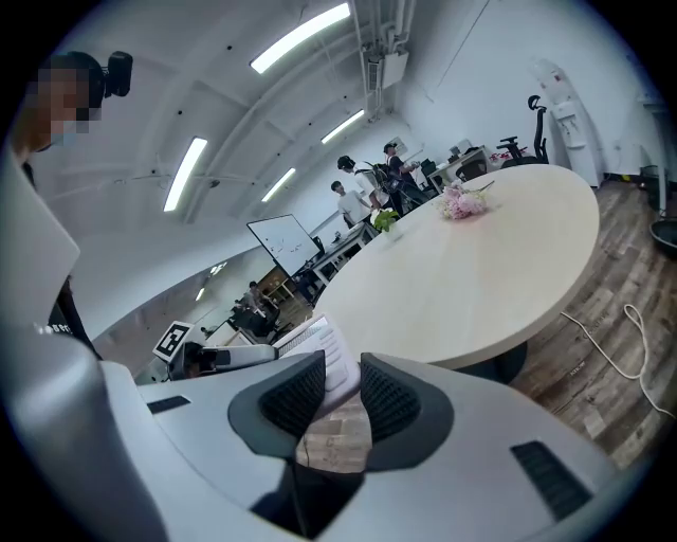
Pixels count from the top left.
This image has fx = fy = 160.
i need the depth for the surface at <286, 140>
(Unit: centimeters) 310.6 centimeters
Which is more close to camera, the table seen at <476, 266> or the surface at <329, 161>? The table seen at <476, 266>
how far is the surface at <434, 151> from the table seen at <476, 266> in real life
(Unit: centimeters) 524.0 centimeters
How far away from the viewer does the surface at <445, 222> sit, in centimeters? 44.2 centimeters
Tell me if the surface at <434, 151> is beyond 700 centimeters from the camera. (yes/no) No
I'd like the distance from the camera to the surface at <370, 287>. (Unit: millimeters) 448 millimeters
